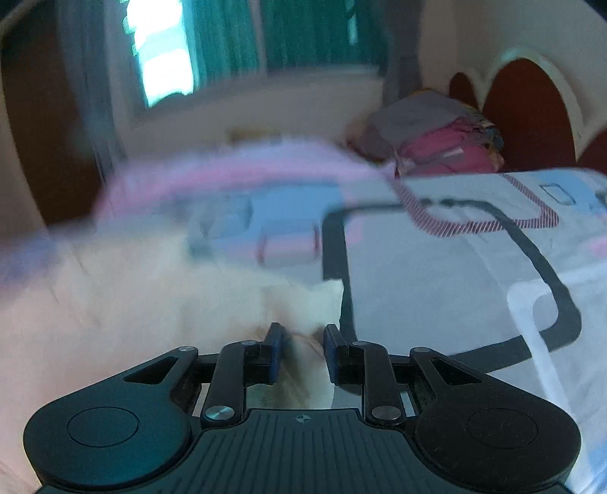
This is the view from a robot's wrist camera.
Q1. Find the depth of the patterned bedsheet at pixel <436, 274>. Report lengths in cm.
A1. 24 cm

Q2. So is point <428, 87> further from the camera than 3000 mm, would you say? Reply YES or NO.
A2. NO

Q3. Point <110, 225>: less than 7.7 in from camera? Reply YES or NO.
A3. NO

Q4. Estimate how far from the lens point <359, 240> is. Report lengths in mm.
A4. 294 mm

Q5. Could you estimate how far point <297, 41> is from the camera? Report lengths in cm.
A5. 129 cm

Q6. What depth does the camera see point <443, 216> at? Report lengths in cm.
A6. 31 cm

